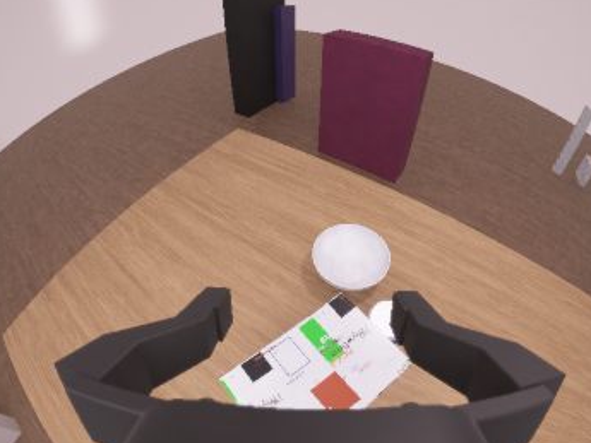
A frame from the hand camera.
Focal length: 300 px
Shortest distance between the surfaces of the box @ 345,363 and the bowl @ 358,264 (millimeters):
112 millimetres
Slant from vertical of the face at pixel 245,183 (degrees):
90 deg
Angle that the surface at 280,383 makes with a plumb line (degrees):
90 deg
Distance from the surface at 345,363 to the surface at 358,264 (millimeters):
374 millimetres
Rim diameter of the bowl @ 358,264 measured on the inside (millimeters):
147 millimetres
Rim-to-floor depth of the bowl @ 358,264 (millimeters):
60 millimetres
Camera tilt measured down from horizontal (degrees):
48 deg
